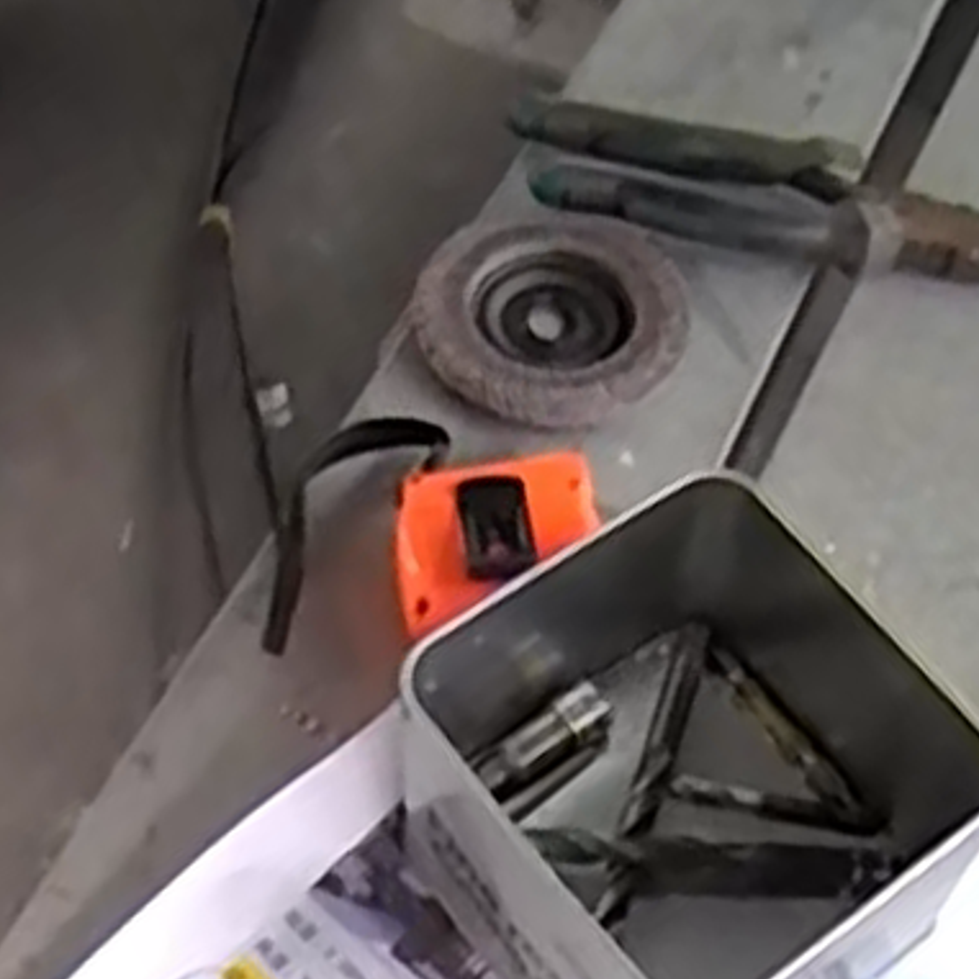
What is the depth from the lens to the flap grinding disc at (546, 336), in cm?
57.7
